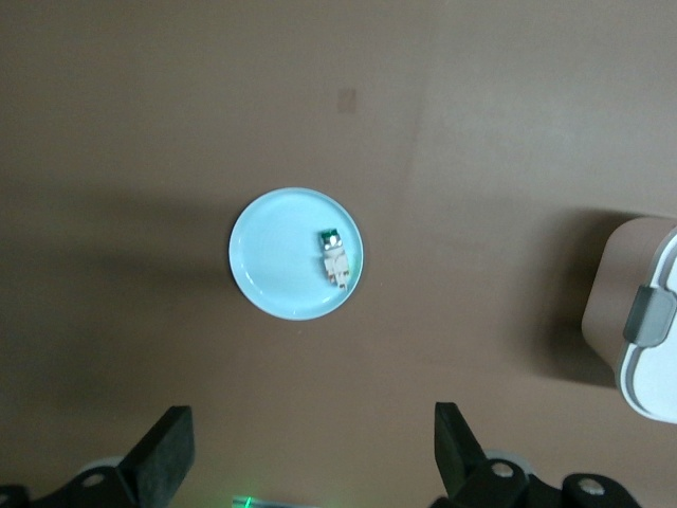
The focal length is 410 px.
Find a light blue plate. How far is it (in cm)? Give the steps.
Location: (276, 246)
Endpoints: (230, 253), (363, 253)
Span in pixels = 363 - 230 = 133 px
Physical span ≈ 18.5 cm
Depth = focal length × physical span / span in pixels = 410 × 18.5 / 133 = 57.0 cm
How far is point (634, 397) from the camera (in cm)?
45.0
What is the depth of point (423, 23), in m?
0.507
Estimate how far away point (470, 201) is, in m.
0.555
